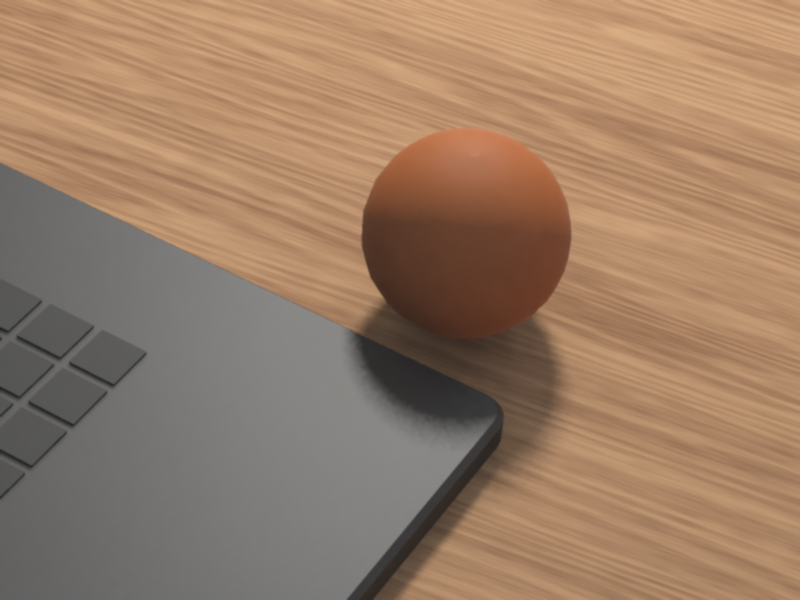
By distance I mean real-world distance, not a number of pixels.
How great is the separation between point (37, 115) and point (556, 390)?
20.3 cm

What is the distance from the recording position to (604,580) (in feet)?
2.195

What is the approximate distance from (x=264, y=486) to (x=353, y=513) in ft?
0.086

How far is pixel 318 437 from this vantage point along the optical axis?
685 mm

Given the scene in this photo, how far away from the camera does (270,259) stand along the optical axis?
754mm

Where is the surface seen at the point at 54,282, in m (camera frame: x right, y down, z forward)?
(-0.103, -0.005, 0.724)

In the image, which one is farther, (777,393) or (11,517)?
(777,393)

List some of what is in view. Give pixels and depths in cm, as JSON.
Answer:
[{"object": "ball", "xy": [466, 233], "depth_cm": 69.0}]

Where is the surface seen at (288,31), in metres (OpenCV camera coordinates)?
(-0.039, -0.093, 0.838)

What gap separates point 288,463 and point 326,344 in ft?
0.159

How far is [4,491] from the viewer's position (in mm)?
663

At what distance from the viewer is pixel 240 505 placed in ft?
2.182

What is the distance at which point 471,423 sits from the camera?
2.272ft

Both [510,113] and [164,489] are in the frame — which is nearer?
[164,489]

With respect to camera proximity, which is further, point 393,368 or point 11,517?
point 393,368

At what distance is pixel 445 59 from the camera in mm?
832

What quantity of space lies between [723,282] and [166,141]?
7.35 inches

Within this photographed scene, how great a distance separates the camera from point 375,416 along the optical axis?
0.692m
